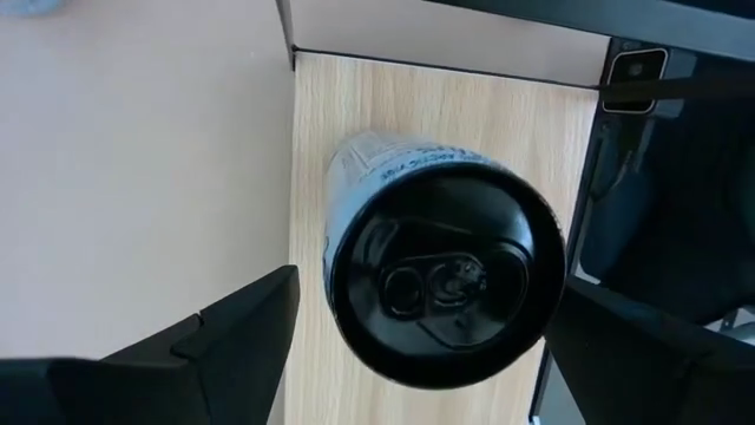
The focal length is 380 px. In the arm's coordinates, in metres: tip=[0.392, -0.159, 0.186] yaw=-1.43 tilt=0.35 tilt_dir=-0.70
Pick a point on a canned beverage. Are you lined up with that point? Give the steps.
Canned beverage: at (444, 260)
Spot straight below the gripper: (416, 283)
Offset right in the image: about 0.001 m
Offset up in the image: about 0.010 m
Image right, in the arm's axes = (cos(yaw), sin(yaw)) = (cos(-1.43), sin(-1.43)) = (0.140, -0.990)
Image up, in the arm's axes = (-sin(yaw), cos(yaw)) = (0.990, 0.140)
Move = offset right * image right + offset up * image up = 0.001 * (0.140, -0.990) + 0.010 * (0.990, 0.140) = (0.010, 0.000) m
New position = tip + move = (0.392, -0.159) + (0.010, 0.000) = (0.402, -0.159) m
Distance to move = sqrt(0.010^2 + 0.000^2) = 0.010 m
Lined up (within 0.02 m)? 0.010 < 0.02, so yes
